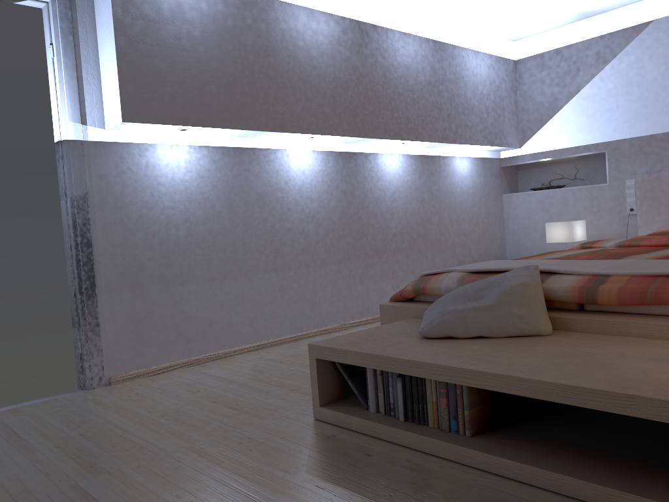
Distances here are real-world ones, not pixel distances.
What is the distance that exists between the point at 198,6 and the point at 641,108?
11.8 ft

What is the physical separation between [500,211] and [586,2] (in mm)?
1955

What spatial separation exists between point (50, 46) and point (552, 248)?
4.36 meters

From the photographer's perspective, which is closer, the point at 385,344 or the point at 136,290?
the point at 385,344

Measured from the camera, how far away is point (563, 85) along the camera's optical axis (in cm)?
519

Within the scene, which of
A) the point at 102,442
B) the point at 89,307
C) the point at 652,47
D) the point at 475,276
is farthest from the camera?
the point at 652,47

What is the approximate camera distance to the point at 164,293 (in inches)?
131

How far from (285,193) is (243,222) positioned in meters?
0.40

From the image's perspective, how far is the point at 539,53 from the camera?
533cm

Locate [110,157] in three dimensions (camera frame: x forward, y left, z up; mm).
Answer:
(3141, 1217, 505)

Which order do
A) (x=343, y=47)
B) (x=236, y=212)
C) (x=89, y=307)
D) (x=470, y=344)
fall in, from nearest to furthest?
(x=470, y=344) → (x=89, y=307) → (x=236, y=212) → (x=343, y=47)

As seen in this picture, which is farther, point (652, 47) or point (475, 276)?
point (652, 47)

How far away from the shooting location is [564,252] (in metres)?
3.59

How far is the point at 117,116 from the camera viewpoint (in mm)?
2994

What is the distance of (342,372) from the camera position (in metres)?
2.28

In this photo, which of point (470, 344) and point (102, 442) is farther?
point (102, 442)

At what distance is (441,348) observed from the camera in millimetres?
2035

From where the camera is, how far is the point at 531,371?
1.66 m

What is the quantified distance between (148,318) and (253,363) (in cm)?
65

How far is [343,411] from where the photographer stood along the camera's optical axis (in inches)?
86.9

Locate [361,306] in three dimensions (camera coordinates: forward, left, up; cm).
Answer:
(439, -21, -42)

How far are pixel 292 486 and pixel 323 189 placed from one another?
2.69 meters

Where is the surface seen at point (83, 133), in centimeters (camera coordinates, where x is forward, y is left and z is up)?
(305, 132, 62)
